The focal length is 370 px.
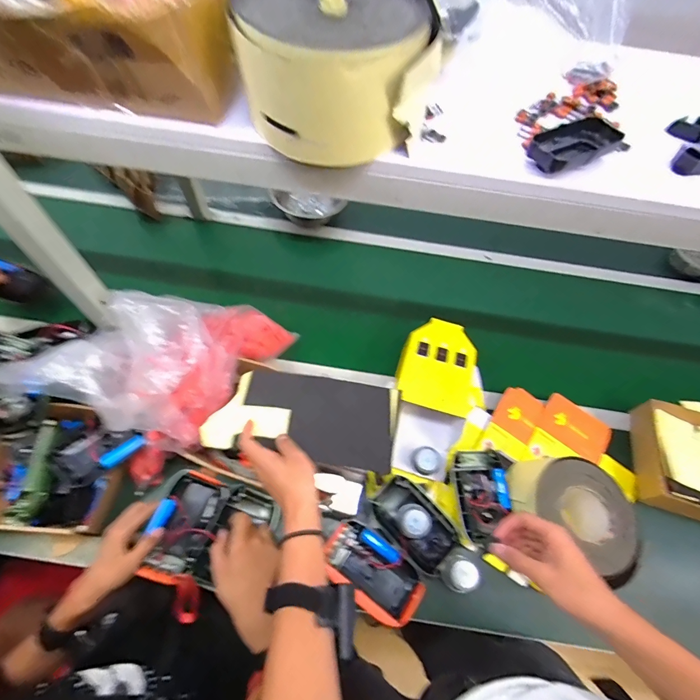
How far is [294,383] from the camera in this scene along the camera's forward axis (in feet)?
2.096

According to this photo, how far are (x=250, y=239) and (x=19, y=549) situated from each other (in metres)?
0.857

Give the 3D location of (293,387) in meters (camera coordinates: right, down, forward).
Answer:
(-0.099, 0.065, 0.638)

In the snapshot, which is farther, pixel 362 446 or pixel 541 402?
pixel 541 402

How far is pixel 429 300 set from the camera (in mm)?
1140

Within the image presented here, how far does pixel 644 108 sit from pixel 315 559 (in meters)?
0.956

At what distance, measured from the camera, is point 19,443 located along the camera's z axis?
638mm

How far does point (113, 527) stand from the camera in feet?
1.979

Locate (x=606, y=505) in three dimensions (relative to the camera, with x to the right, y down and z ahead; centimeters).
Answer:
(42.0, 25.6, 60.3)

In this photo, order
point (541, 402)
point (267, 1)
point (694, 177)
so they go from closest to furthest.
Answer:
point (267, 1)
point (694, 177)
point (541, 402)

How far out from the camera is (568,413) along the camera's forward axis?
0.774 metres

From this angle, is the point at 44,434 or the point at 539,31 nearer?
the point at 539,31

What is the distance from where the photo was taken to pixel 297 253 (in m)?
1.111

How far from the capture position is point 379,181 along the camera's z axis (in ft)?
1.385

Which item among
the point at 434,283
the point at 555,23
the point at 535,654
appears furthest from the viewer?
the point at 434,283

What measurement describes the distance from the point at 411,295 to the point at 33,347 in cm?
92.2

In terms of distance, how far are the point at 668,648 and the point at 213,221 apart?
1185mm

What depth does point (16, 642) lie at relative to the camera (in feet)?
2.988

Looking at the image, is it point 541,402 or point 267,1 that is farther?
point 541,402

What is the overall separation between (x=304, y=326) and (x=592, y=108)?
0.630 m

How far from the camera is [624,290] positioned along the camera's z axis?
40.00 inches

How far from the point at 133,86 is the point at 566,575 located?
691 mm

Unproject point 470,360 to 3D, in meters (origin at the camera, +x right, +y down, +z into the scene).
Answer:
(0.247, 0.021, 0.754)
